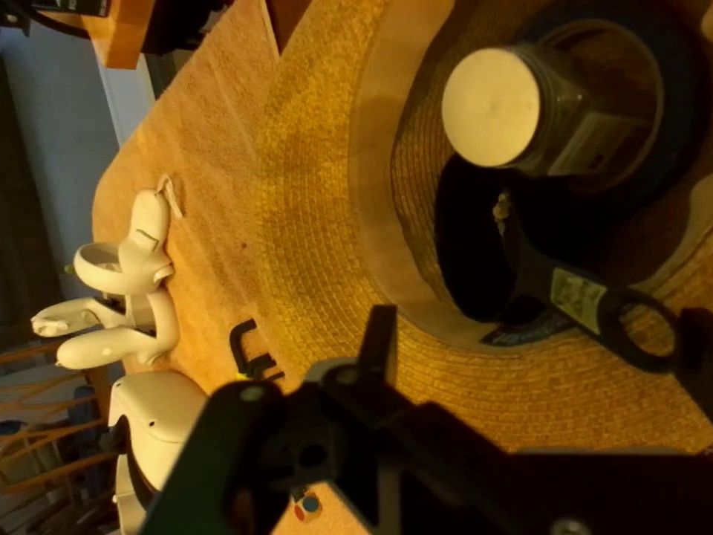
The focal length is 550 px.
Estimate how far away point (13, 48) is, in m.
3.46
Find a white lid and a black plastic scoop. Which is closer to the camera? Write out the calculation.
White lid: at (492, 91), depth ≈ 19.8 cm
Black plastic scoop: at (485, 253), depth ≈ 30.0 cm
Comparison: 19.8 < 30.0
Closer: white lid
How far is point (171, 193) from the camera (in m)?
0.62
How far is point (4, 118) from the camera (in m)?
3.52
